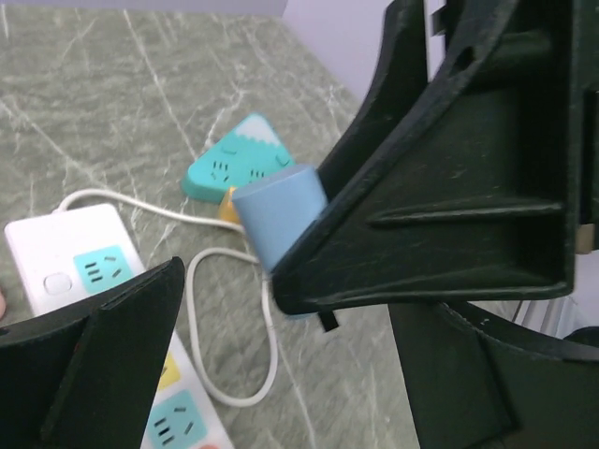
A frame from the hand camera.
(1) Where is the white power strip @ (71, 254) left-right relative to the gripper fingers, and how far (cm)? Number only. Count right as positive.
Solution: -16.6
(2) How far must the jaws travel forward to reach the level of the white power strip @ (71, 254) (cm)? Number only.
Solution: 7.4
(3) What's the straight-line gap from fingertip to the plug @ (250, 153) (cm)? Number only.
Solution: 28.8
